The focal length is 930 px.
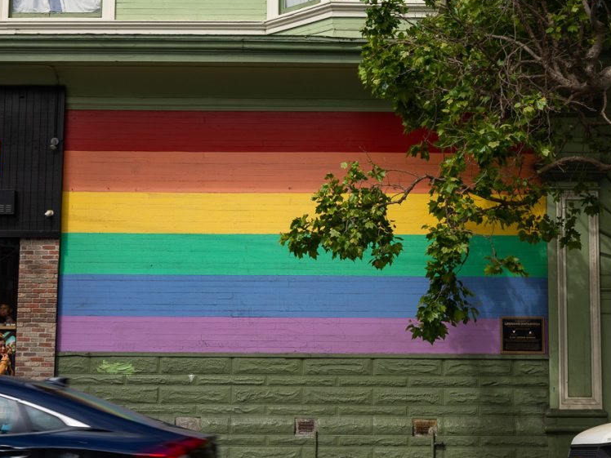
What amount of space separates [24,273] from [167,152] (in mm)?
2572

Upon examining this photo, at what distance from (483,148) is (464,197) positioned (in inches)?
72.5

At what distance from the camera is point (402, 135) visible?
42.6 ft

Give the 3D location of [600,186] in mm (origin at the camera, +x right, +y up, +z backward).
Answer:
(4097, 589, -12856)

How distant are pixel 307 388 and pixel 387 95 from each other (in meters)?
4.39

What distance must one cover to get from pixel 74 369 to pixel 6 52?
14.5 feet

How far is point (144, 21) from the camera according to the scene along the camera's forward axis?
1302 cm

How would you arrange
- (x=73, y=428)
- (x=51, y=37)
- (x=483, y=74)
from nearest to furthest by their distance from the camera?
(x=73, y=428)
(x=483, y=74)
(x=51, y=37)

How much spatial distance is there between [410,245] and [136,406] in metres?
4.37

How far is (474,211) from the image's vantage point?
9.55m

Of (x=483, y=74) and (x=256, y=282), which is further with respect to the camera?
(x=256, y=282)

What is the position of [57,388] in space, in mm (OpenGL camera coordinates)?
(-1819, -1169, -6802)

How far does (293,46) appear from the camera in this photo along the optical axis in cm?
1248

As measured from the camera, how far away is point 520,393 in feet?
41.7

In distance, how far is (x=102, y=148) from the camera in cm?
1303

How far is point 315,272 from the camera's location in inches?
505

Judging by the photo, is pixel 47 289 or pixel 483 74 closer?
pixel 483 74

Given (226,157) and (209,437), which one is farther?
(226,157)

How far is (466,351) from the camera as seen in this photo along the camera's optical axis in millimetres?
12755

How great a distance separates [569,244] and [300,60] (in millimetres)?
4285

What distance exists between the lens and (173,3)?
1316 cm

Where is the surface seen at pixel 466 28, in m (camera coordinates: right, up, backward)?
(1.82, 2.26, -10.44)

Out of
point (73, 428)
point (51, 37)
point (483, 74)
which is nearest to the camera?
point (73, 428)
